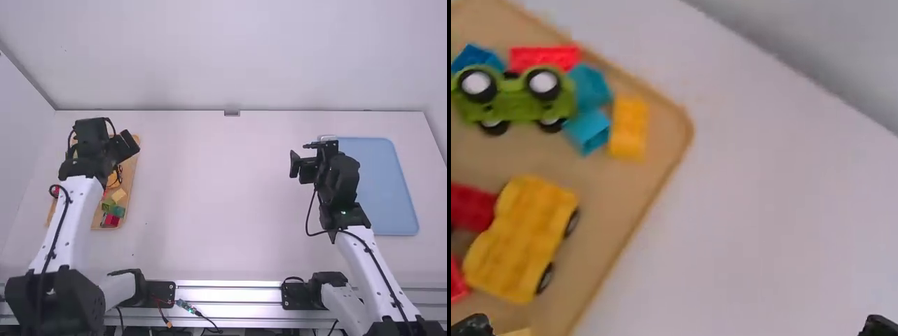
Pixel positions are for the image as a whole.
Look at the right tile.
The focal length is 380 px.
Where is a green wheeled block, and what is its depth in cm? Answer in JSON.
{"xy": [510, 100], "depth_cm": 29.8}
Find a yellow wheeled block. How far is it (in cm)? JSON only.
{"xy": [520, 239], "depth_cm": 29.0}
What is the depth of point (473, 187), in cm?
31.7
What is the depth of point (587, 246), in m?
0.319
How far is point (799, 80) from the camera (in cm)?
42.8
